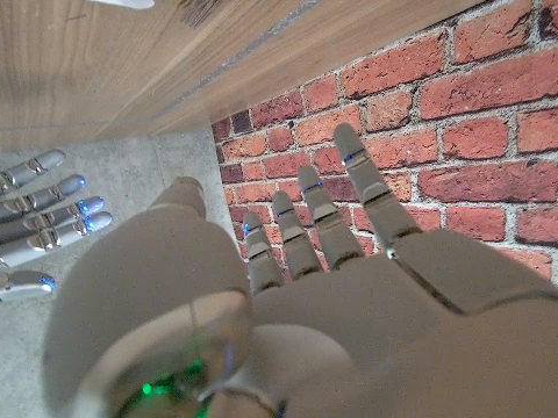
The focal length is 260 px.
Looking through the camera, the surface at 416,122 is about 0.470 m away.
The estimated distance from the surface at 312,100 to the surface at 222,196 is 0.542 m.
In the real scene, the surface at 416,122 and the surface at 521,203 are separated by 0.201 m, point to point.
Measured from the camera, the surface at 286,145 is 0.689 m away.
The distance from the camera to the surface at 34,134 comes out to 0.508 m.
